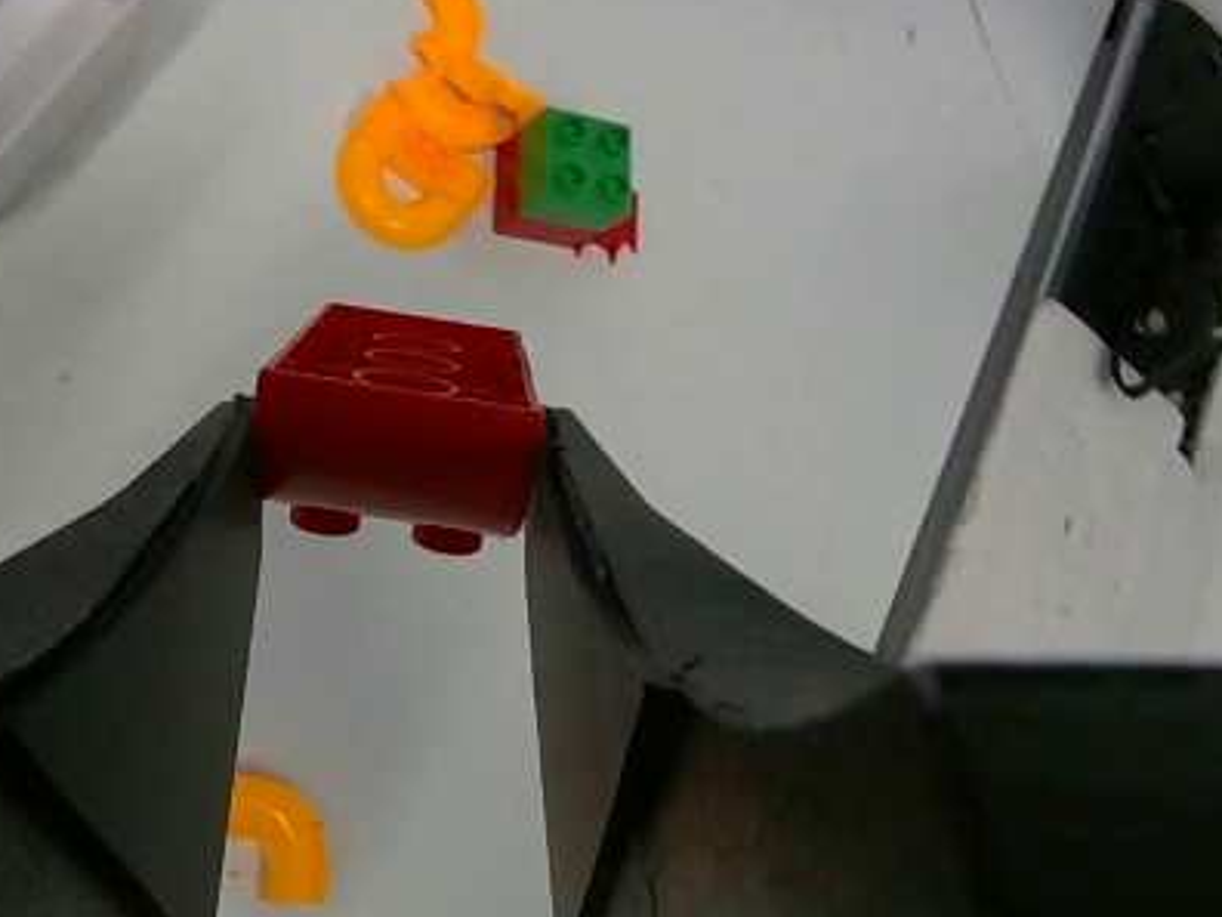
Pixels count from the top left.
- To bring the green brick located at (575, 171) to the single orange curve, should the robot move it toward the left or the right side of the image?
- left
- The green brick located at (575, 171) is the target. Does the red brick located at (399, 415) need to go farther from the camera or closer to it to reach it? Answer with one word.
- farther
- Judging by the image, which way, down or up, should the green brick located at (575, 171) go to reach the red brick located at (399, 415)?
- down
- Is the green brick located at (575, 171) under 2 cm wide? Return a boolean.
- false
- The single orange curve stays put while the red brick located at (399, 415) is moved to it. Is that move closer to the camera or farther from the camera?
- farther
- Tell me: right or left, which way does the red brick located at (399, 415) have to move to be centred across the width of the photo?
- right
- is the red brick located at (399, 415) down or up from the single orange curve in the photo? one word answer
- up
